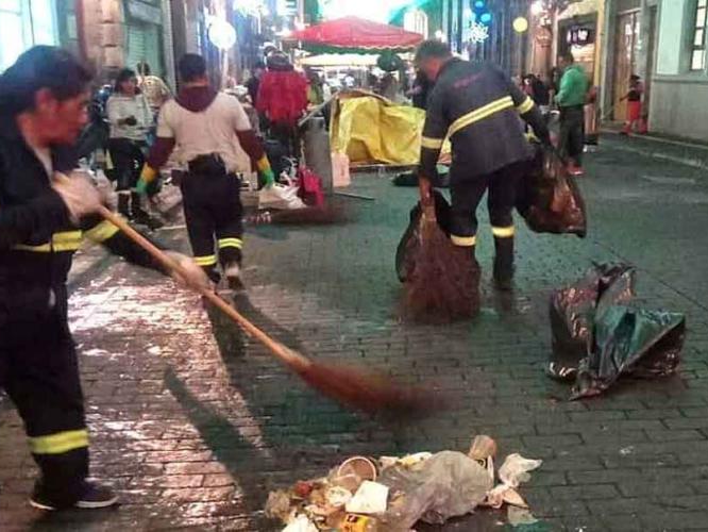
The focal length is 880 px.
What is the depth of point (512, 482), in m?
3.600
